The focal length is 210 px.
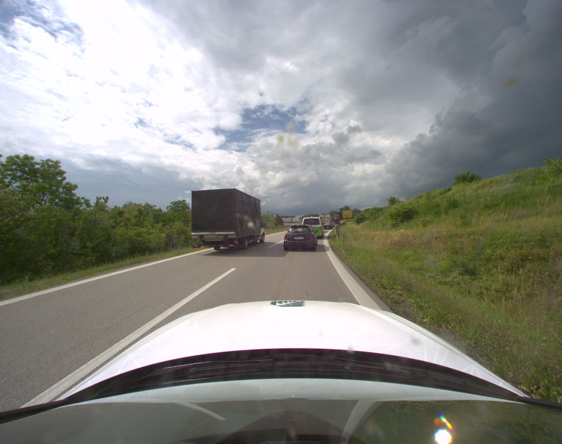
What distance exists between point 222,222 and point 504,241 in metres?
10.3

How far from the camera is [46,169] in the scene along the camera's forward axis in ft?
48.9

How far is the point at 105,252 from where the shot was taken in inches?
507

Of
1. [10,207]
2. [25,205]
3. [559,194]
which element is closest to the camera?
[10,207]

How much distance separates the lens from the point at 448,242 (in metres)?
8.64

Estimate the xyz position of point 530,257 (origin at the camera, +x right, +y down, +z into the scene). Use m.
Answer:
(6.38, 0.93, 5.46)

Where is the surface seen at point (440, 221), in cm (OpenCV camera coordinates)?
(1203, 4, 1626)

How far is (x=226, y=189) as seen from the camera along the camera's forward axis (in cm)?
1000

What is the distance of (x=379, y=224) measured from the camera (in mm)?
25226

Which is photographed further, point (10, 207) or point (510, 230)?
point (10, 207)

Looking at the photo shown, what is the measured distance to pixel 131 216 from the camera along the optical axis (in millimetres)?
18379

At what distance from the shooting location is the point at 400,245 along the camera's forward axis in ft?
36.4

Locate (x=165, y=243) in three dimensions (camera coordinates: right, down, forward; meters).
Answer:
(-10.68, 2.01, 18.75)

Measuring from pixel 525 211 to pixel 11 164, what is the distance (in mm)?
31675

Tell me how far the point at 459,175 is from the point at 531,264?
162ft

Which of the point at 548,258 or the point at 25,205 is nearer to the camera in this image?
the point at 548,258

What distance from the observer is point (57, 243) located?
430 inches

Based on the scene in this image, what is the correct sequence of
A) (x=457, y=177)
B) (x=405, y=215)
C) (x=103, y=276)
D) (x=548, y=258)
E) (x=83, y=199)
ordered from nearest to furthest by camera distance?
(x=548, y=258)
(x=103, y=276)
(x=83, y=199)
(x=405, y=215)
(x=457, y=177)

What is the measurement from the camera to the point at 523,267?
539 cm

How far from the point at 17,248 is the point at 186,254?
247 inches

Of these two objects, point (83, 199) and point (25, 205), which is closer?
point (25, 205)

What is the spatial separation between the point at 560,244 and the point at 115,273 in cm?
1229

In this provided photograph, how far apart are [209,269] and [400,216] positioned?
71.9 ft
